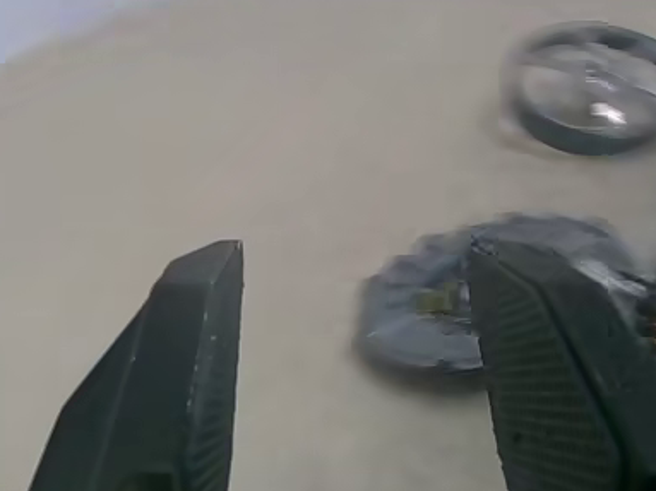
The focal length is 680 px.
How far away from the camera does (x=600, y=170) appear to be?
0.957ft

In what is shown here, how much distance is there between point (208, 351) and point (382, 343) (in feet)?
0.504

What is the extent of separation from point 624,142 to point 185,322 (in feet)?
0.888

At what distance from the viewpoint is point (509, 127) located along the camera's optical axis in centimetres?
33.5

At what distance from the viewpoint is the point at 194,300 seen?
0.249ft

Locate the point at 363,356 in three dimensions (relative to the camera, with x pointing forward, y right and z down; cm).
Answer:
(22.9, 1.2, 3.7)

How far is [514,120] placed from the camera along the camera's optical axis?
0.339 m

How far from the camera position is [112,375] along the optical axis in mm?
69

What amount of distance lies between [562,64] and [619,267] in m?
0.141

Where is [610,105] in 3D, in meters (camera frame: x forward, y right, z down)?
(0.304, 0.125, -0.063)

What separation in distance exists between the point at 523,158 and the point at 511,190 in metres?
0.027

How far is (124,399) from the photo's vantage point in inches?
2.59

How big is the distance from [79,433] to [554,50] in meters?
0.317

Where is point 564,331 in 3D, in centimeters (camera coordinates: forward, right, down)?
(7.3, 2.4, 0.9)

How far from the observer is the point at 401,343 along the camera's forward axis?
0.218 metres

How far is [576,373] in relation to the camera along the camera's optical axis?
6.9 cm

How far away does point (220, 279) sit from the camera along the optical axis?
0.270 feet
